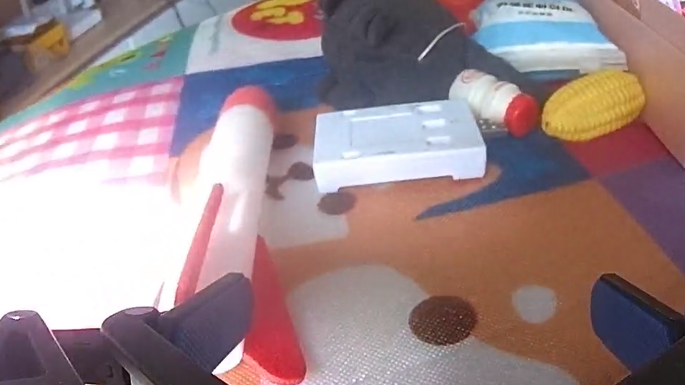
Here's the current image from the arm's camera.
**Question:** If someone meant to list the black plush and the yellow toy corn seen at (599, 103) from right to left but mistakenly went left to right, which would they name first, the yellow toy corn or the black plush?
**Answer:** the black plush

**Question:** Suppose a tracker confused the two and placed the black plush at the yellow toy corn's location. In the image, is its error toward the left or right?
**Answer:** right

